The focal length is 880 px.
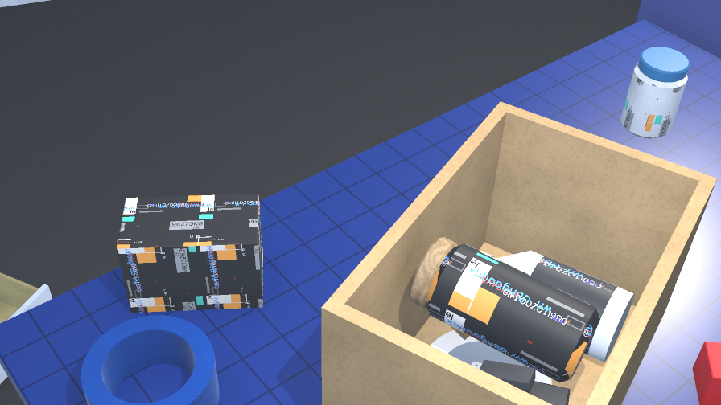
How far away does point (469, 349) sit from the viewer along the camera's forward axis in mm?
758

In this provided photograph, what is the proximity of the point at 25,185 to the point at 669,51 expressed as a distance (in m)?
1.834

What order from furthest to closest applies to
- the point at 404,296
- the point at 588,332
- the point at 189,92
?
1. the point at 189,92
2. the point at 404,296
3. the point at 588,332

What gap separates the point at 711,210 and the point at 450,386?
0.507 meters

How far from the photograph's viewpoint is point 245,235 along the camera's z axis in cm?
78.8

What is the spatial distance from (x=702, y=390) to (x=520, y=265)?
0.189 m

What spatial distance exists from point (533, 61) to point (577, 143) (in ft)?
7.094

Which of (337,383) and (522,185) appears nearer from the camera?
(337,383)

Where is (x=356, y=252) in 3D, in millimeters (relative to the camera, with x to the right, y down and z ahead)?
(-4, 52, 899)

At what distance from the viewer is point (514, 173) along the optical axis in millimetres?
836

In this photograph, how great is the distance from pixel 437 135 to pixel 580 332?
1.486 feet

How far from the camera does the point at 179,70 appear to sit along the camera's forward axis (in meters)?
2.776

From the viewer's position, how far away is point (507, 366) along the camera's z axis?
0.665m

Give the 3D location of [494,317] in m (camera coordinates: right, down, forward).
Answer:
(0.100, 0.086, 0.656)

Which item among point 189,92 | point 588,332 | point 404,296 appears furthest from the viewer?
point 189,92

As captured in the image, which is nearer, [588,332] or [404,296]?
[588,332]

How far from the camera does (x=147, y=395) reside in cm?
76.2

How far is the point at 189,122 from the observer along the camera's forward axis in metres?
2.574

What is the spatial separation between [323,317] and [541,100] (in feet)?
1.922

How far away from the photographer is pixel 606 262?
2.751 ft

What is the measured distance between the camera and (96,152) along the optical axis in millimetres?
2461

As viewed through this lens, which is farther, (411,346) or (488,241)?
(488,241)

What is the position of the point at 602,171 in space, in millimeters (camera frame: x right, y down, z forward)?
(215, -28, 781)
